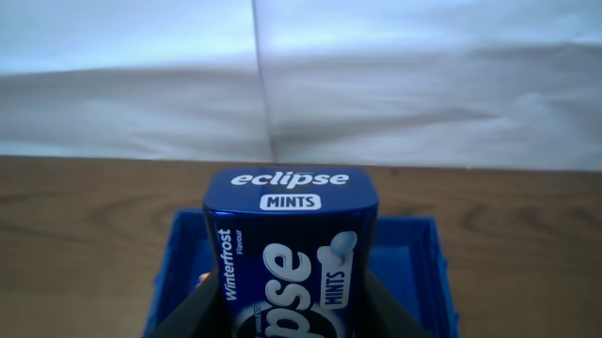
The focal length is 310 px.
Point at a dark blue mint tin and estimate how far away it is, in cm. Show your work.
Location: (293, 245)
Opposite edges: (213, 252), (369, 252)
Span in the image = 369 - 213 = 156 px
True span: about 3.4 cm
Distance from the camera = focal length * true span / span in the image = 310 * 3.4 / 156 = 6.8 cm
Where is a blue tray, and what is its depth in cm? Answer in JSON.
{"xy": [428, 272], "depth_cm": 34.3}
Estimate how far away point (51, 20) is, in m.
0.295
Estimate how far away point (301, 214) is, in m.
0.061
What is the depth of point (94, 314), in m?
0.370
